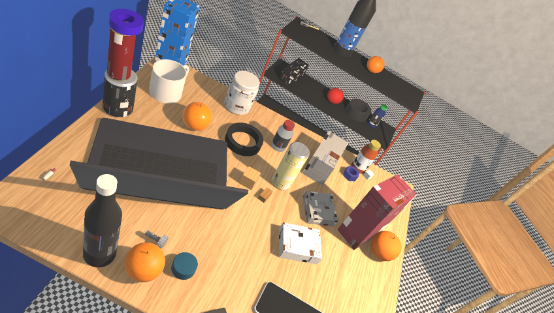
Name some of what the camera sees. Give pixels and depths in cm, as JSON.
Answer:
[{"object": "bottle", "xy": [102, 224], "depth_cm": 70.3}, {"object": "nut", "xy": [351, 173], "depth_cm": 119.2}, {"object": "mug", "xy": [166, 87], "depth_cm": 111.1}]

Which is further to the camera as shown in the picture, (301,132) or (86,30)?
(301,132)

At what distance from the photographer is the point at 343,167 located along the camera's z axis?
1.231m

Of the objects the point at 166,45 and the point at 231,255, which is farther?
the point at 166,45

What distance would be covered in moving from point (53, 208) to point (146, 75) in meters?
0.490

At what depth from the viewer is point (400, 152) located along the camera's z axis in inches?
113.24

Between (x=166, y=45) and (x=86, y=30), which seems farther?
(x=166, y=45)

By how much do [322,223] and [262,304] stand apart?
27.6 centimetres

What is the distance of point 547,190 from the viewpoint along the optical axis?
6.315 ft

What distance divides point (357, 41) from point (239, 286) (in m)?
1.341

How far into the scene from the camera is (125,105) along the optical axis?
3.401 feet

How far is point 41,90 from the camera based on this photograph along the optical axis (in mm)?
950

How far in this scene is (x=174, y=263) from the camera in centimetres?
83.4

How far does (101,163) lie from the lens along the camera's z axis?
0.940m

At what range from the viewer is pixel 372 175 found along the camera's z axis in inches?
48.18

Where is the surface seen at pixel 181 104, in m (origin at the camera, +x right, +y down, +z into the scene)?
(-0.264, -0.143, 1.169)

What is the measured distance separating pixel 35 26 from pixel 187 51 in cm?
45.9

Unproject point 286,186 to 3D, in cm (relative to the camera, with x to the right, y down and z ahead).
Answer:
(2.4, 7.7, 107.9)
